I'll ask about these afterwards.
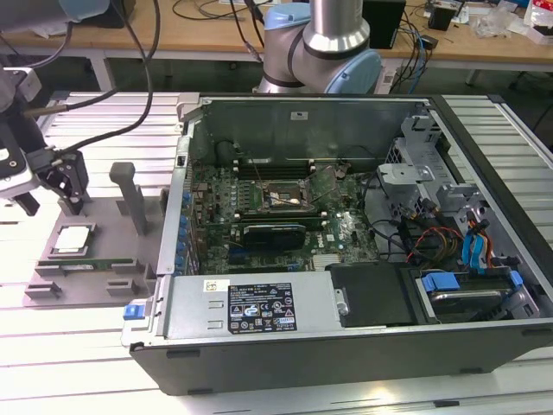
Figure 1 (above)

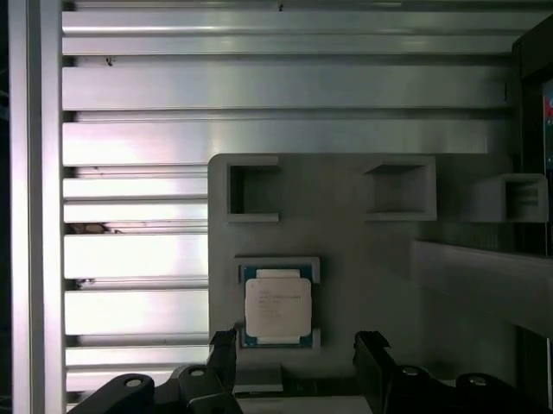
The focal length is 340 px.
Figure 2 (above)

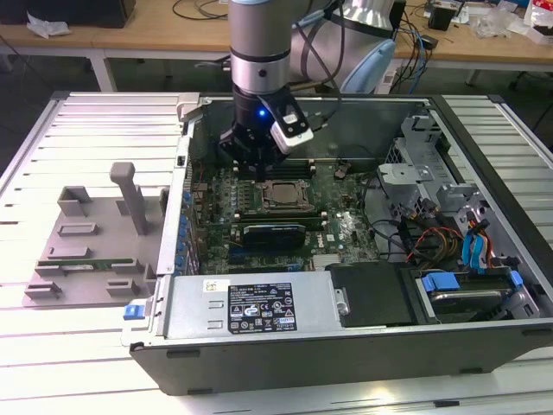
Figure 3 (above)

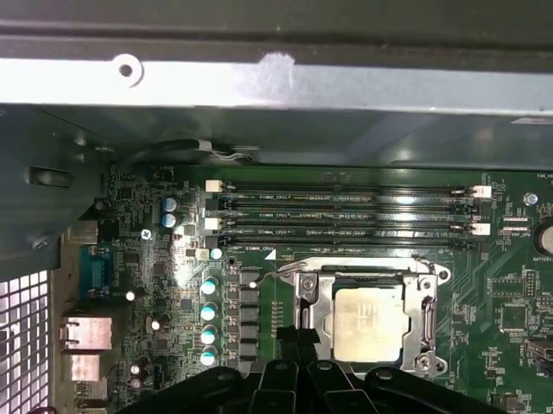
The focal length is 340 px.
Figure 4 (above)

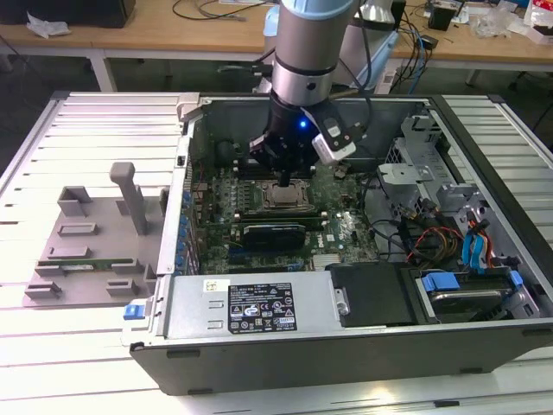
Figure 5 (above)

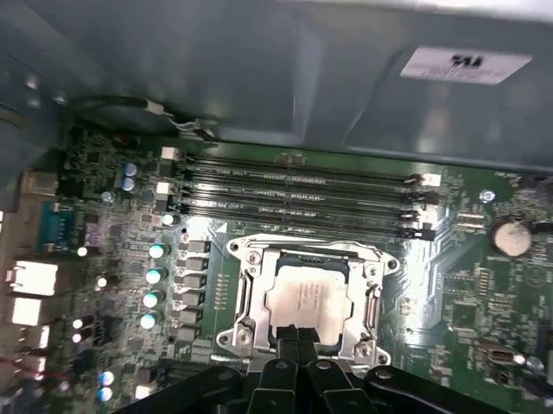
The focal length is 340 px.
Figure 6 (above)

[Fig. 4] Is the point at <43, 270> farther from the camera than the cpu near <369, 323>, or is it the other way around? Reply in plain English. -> The cpu near <369, 323> lies farther out.
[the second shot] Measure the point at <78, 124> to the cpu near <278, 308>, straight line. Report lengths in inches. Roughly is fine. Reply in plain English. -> ~7 inches
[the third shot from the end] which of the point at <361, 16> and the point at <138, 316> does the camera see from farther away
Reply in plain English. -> The point at <138, 316> is more distant.
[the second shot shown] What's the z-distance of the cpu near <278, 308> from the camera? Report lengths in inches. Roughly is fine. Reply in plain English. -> 9 inches or so.
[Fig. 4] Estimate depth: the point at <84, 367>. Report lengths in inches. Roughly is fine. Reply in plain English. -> I'd estimate 7 inches.
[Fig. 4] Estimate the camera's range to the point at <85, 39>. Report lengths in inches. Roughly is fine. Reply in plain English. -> 2 inches.
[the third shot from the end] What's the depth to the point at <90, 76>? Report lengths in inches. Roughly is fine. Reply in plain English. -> 2 inches.
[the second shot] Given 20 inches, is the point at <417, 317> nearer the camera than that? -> Yes.
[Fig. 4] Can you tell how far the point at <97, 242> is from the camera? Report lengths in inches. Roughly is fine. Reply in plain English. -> It's about 7 inches away.
